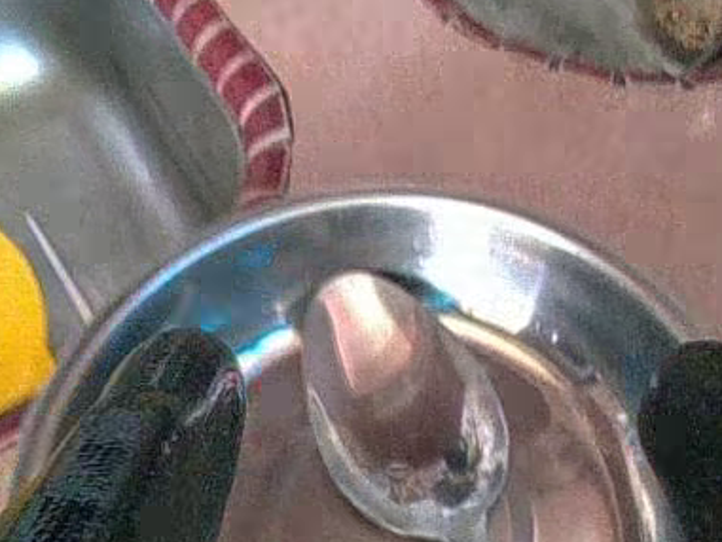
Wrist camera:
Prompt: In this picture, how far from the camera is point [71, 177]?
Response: 0.429 m.

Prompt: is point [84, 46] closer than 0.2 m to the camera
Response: No.

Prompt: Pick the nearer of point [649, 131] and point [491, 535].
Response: Point [491, 535].

